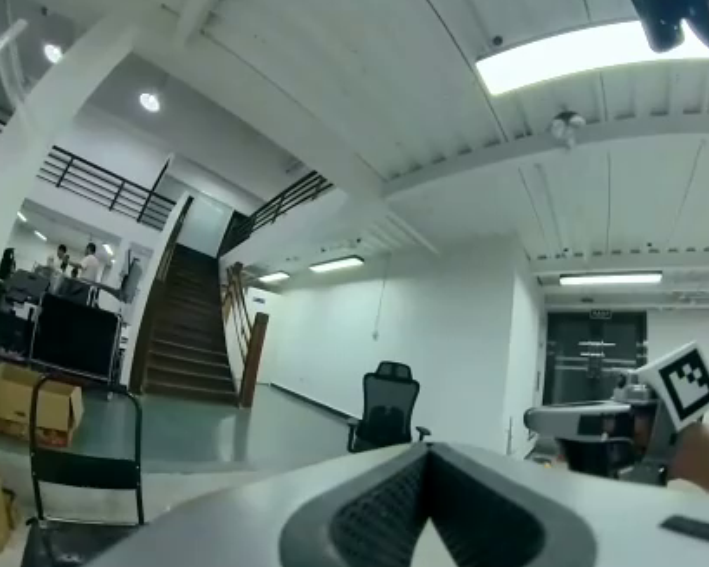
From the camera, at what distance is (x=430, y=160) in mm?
2109

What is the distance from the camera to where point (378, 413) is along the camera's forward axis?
2110 mm

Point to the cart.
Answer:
[73, 475]

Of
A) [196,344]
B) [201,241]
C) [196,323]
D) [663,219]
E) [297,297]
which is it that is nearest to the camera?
[663,219]

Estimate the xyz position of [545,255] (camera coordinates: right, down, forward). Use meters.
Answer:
(2.447, -0.435, 2.820)

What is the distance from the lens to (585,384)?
10.397 feet

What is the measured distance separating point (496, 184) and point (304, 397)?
440.2 centimetres

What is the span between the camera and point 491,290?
262.9 cm

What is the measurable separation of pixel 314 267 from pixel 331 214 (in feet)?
4.51

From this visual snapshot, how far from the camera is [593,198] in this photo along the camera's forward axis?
5.572 feet

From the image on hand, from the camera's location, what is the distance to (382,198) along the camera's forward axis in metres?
2.47

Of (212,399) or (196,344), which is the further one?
(196,344)

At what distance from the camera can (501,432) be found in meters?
2.05

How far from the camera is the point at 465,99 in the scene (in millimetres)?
1477

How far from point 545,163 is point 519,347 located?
1.97m

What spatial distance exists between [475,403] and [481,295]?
3.969ft

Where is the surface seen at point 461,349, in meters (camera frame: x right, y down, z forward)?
(1.168, 0.729, 2.645)

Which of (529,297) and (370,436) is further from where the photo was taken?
(529,297)
